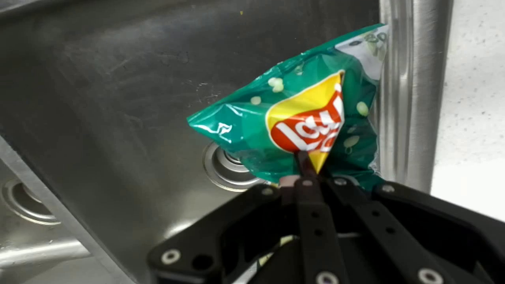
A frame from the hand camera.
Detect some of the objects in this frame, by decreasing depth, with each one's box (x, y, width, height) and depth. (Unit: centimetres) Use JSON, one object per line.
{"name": "stainless steel sink", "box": [0, 162, 113, 122], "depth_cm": 55.7}
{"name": "metal sink drain", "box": [1, 179, 59, 46], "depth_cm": 50.1}
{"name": "metal sink drain", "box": [203, 142, 64, 50], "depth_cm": 49.9}
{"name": "stainless steel sink", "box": [0, 0, 441, 284], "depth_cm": 38.7}

